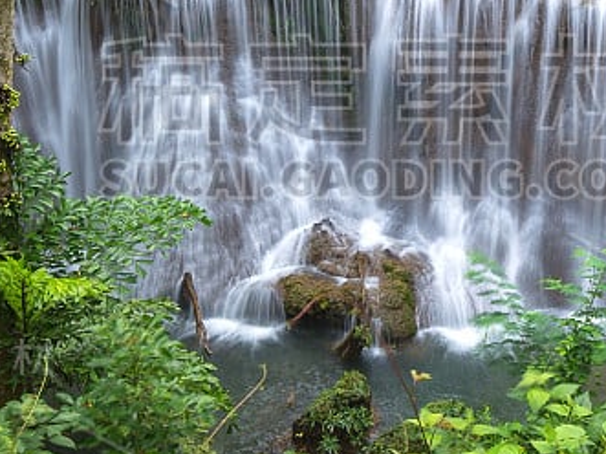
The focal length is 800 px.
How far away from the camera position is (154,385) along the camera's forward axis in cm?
342

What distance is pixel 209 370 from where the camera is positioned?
13.8 feet

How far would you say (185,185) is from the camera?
341 inches

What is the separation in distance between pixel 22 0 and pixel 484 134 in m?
5.06

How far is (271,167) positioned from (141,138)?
1426mm

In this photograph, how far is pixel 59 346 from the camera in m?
3.50

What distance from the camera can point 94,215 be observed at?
12.6 feet

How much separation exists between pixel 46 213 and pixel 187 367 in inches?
37.2

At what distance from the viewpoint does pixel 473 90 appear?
26.4 feet

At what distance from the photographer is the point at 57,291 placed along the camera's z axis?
3.16m

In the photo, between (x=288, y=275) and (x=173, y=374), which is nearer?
(x=173, y=374)

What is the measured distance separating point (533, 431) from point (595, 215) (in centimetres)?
614

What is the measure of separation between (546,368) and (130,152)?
19.1ft

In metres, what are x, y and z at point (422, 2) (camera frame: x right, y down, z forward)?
(1.24, -2.34, 8.02)

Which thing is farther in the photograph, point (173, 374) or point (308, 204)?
point (308, 204)

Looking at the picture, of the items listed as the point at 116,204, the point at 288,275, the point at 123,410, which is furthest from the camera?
the point at 288,275

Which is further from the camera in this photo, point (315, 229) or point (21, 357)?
point (315, 229)

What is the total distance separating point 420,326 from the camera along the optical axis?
24.4ft

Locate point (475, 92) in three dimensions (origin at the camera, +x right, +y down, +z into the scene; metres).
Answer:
(1.79, -1.40, 8.06)

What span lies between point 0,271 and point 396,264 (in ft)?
16.1

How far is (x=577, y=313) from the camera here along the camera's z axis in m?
4.31

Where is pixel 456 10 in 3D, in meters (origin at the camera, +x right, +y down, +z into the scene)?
(1.59, -2.24, 7.95)

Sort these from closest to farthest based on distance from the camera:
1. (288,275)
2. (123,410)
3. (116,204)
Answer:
(123,410) → (116,204) → (288,275)
